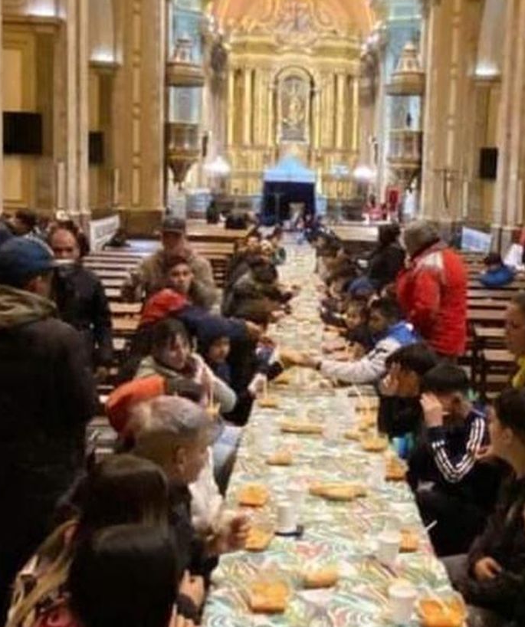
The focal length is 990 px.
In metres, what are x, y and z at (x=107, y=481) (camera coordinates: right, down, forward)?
(-0.31, 0.34, 2.04)

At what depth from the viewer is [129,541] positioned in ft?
5.11

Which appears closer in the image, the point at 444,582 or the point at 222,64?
the point at 444,582

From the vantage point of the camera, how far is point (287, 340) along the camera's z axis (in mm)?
8797

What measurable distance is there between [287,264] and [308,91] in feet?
84.9

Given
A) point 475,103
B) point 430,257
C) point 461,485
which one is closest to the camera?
point 461,485

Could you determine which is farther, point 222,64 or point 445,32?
point 222,64

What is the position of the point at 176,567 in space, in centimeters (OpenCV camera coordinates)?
(-13, 40, 159)

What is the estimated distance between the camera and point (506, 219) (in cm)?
1663

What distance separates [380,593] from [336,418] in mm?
2171

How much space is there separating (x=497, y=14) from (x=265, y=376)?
16338mm

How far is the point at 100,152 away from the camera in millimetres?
20624

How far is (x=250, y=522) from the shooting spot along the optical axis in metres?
3.17

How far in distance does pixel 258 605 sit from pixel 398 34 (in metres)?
34.8

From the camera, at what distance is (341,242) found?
17.5m

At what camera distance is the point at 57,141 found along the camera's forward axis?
15.4 meters

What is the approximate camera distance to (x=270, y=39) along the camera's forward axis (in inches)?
1751

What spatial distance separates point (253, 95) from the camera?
1754 inches

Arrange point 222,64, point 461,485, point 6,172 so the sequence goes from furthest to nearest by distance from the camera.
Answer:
1. point 222,64
2. point 6,172
3. point 461,485

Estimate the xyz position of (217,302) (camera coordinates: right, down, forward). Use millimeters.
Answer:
(-296, -74, 6645)

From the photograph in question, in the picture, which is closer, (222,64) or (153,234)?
(153,234)

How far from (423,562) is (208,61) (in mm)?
36891

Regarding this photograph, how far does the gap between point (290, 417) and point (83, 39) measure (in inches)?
511
